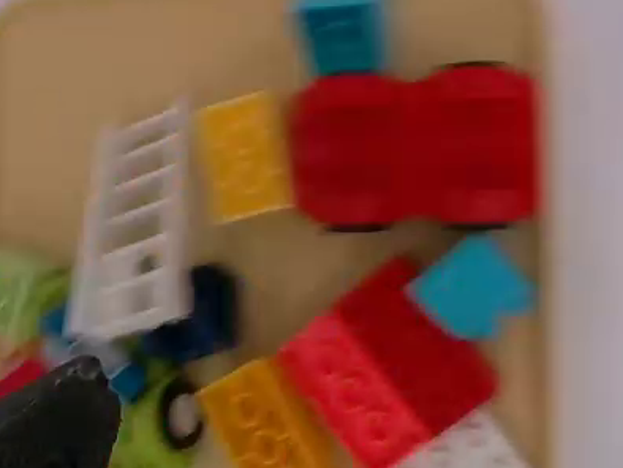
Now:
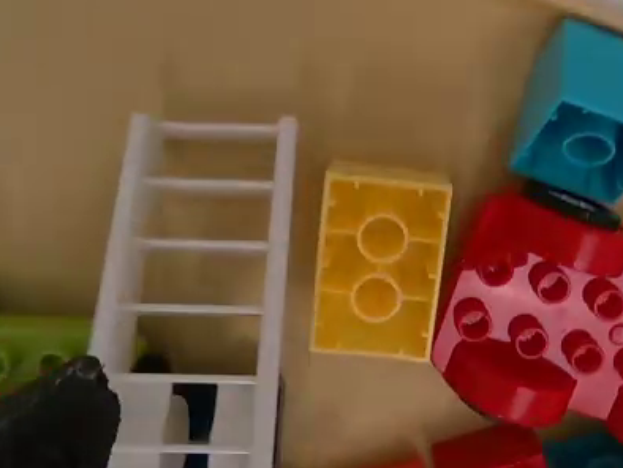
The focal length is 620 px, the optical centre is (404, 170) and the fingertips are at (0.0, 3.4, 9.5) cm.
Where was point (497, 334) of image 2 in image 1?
[329, 172]
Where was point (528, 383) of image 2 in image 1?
[360, 195]
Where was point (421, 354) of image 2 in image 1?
[289, 202]
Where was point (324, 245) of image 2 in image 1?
[208, 158]
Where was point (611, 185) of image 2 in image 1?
[372, 55]
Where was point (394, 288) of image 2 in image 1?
[258, 167]
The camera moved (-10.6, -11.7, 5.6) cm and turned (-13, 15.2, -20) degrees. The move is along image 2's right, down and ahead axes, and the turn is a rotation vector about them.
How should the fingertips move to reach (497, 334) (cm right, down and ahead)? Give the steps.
Same point in image 1: (329, 172)
Lens distortion: small
Without the rotation = (329, 172) rotated by (13, -15.2, 20) degrees = (180, -34)
Shift in y = -34 − 334 = -368 px
Pixels from centre = -34 − 170 = -204 px
Depth = (focal length × move down − pixels from centre × move ahead) ÷ shift = (620 × (-11.7) − (-204) × 5.6) ÷ (-368) = (-7254 − (-1142.4)) ÷ (-368) = -6111.6 ÷ (-368) = 16.6 cm
Right of the camera = (x − centre x) × depth ÷ focal length = (497 − 404) × 16.6 ÷ 620 = 2.5 cm
Down from the camera = (y − centre y) × depth ÷ focal length = (334 − 170) × 16.6 ÷ 620 = 4.4 cm
Offset = (right, down, depth) − fingertips = (2.5, 4.4, 16.6) − (0.0, 3.4, 9.5) = (2.5, 1.0, 7.1) cm
Would closing now pinch that exact spot? no
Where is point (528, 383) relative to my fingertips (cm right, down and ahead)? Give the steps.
Same point in image 1: (360, 195)
Lens distortion: small
Without the rotation = (360, 195) rotated by (13, -15.2, 20) degrees = (207, 4)
Shift in y = 4 − 383 = -379 px
Pixels from centre = 4 − 170 = -166 px
Depth = (focal length × move down − pixels from centre × move ahead) ÷ shift = (620 × (-11.7) − (-166) × 5.6) ÷ (-379) = (-7254 − (-929.6)) ÷ (-379) = -6324.4 ÷ (-379) = 16.7 cm
Right of the camera = (x − centre x) × depth ÷ focal length = (528 − 404) × 16.7 ÷ 620 = 3.3 cm
Down from the camera = (y − centre y) × depth ÷ focal length = (383 − 170) × 16.7 ÷ 620 = 5.7 cm
Offset = (right, down, depth) − fingertips = (3.3, 5.7, 16.7) − (0.0, 3.4, 9.5) = (3.3, 2.3, 7.2) cm
Would closing now pinch that exact spot? no
